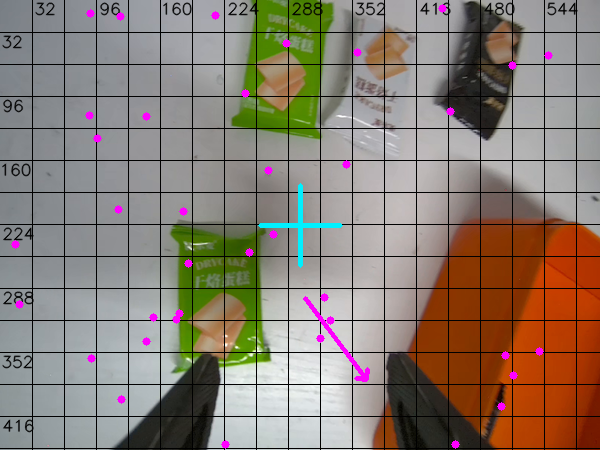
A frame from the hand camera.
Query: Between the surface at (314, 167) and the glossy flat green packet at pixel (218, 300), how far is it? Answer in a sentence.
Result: The distance separating the glossy flat green packet at pixel (218, 300) and the surface at (314, 167) is roughly 3.7 in.
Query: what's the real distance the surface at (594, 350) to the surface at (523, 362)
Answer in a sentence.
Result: The segment joining the surface at (594, 350) and the surface at (523, 362) has a length of 3.1 in.
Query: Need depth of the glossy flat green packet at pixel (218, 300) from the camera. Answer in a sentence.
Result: From the viewpoint of this photo, the glossy flat green packet at pixel (218, 300) is 5.5 in away.
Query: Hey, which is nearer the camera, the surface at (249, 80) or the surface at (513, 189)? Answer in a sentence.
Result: Of the surface at (249, 80) and the surface at (513, 189), the camera is closer to the surface at (249, 80).
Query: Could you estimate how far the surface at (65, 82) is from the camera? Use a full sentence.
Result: The distance between the camera and the surface at (65, 82) comes out to 5.4 in.
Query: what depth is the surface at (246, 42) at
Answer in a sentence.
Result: The range from the camera to the surface at (246, 42) is 6.1 in.
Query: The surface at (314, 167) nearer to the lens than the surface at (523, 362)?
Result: Yes
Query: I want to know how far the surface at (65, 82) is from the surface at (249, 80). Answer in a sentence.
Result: The segment joining the surface at (65, 82) and the surface at (249, 80) has a length of 3.8 in.
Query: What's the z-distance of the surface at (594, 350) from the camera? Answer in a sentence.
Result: Along the camera's viewing axis, the surface at (594, 350) is 8.5 in out.
